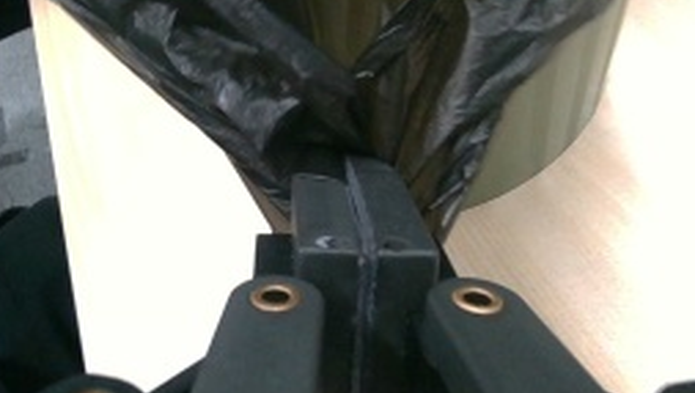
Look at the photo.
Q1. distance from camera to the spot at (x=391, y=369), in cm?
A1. 8.5cm

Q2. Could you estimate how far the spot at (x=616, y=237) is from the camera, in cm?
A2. 20.4cm

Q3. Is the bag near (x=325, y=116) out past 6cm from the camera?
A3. Yes

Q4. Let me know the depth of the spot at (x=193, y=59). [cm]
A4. 9.1cm

